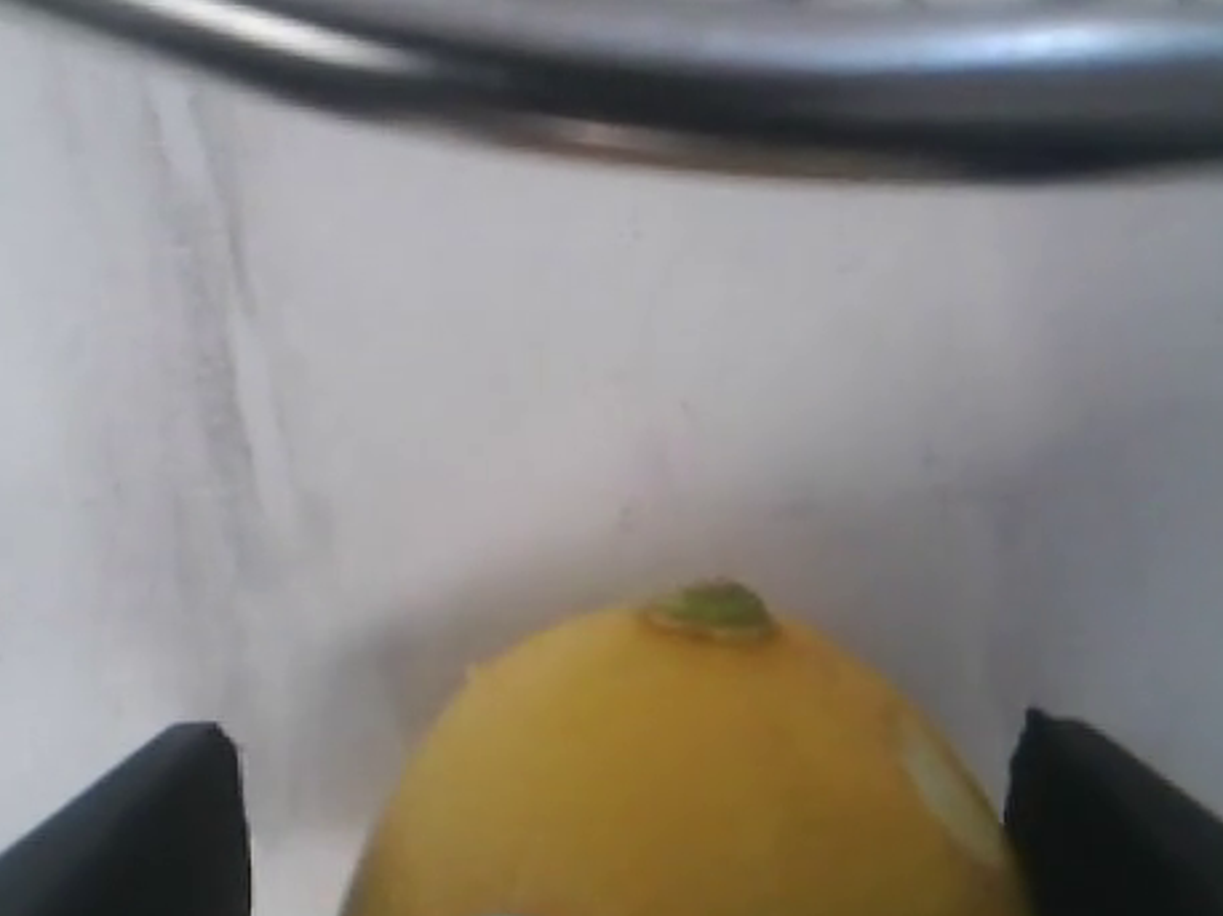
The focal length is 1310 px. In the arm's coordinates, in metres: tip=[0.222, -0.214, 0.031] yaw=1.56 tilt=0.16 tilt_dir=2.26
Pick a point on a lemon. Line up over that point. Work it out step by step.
Lemon: pixel (687, 895)
Going straight down, the gripper lands at: (628, 814)
Gap right in the image: about -0.001 m
Gap up in the image: about 0.014 m (as if seen from straight overhead; perspective puts the point's pixel below the landing spot)
Image right, in the arm's axes = (cos(yaw), sin(yaw)) = (cos(1.56), sin(1.56)) = (0.011, 1.000)
Image up, in the arm's axes = (-sin(yaw), cos(yaw)) = (-1.000, 0.011)
Move = gap right * image right + gap up * image up = -0.001 * (0.011, 1.000) + 0.014 * (-1.000, 0.011) = (-0.014, -0.001) m
Target = tip + move = (0.222, -0.214) + (-0.014, -0.001) = (0.208, -0.215) m
Length of the move = sqrt((-0.014)^2 + (-0.001)^2) = 0.014 m
Lined up before moving (within 0.02 m)? 0.014 < 0.02, so yes
